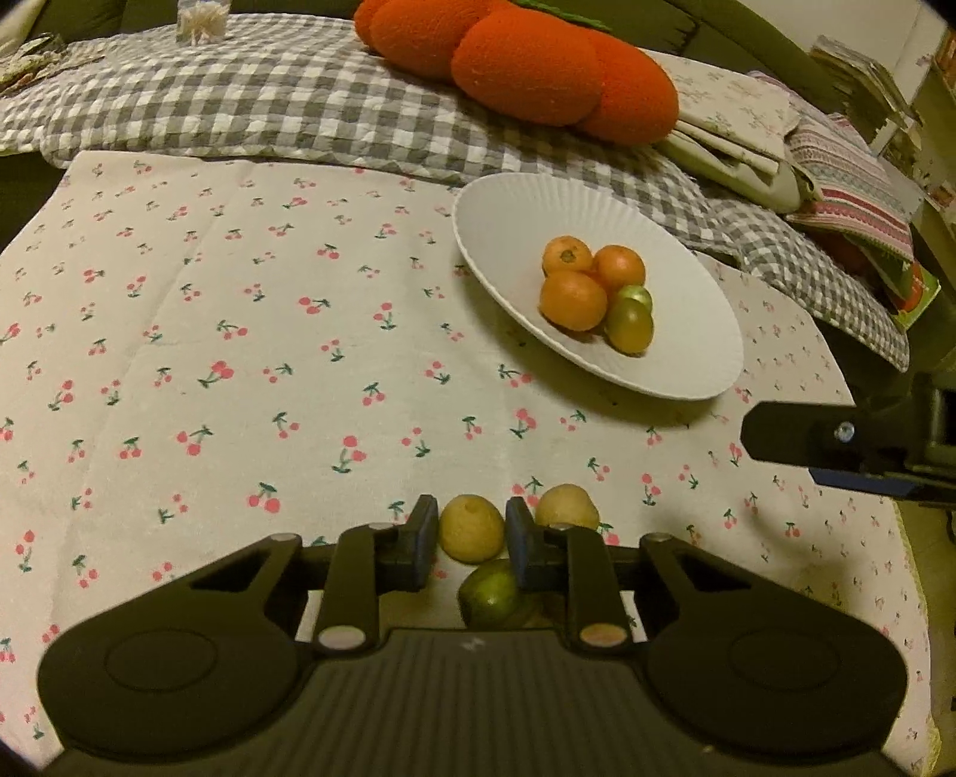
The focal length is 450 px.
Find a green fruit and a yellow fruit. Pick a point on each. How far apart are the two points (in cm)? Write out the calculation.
Green fruit: pixel (492, 593), depth ≈ 14.4 cm
Yellow fruit: pixel (471, 528), depth ≈ 14.9 cm
Difference in the image plane ≈ 2.4 cm
Depth difference = 14.9 - 14.4 = 0.5 cm
Total distance = √(difference in the image plane² + depth difference²) = √(2.4² + 0.5²) = 2.5 cm
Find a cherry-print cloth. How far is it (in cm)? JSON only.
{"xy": [239, 371], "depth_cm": 19.3}
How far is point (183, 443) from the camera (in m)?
0.165
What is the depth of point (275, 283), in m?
0.231
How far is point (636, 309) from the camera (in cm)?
24.4
